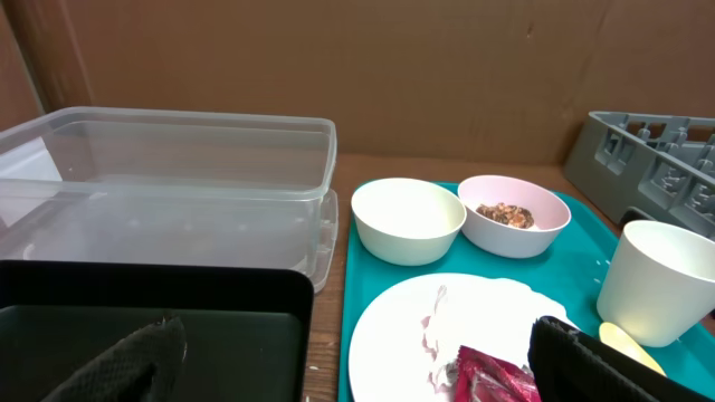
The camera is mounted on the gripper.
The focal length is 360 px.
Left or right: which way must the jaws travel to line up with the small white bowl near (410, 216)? right
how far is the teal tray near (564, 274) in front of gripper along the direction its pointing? 229mm
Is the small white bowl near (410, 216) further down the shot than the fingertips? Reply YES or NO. NO
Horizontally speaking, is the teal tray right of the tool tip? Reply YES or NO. YES
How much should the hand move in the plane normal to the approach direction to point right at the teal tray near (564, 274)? 212mm to the right, then 157mm down
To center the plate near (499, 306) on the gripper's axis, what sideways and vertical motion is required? 121mm to the right, then 143mm down
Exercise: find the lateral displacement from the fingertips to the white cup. 223mm to the right
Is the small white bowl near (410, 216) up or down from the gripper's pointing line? down
